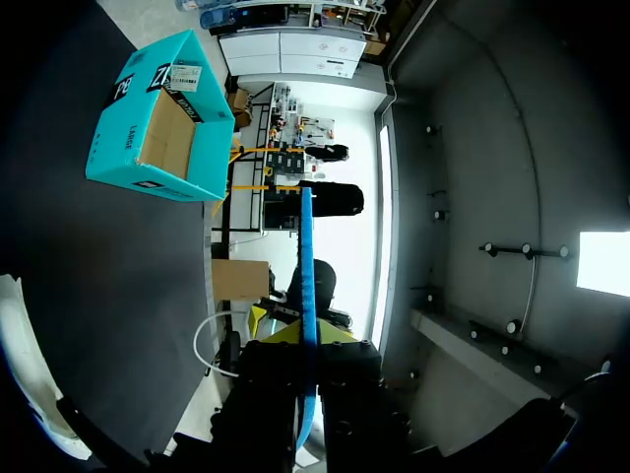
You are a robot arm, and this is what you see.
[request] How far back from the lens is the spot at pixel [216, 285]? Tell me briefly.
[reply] Depth: 215 cm.
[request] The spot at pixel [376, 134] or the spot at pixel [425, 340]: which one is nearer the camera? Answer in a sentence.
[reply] The spot at pixel [425, 340] is closer to the camera.
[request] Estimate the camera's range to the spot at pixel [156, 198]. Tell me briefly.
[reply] Close to 42 cm.
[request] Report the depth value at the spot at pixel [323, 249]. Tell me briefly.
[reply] 315 cm from the camera.
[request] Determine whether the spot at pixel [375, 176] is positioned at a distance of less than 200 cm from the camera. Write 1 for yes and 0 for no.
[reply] 0
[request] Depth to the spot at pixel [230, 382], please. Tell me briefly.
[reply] Around 296 cm.
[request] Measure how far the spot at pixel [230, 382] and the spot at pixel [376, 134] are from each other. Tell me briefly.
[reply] Looks like 526 cm.
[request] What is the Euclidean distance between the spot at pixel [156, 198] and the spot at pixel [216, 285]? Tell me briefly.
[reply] Roughly 196 cm.
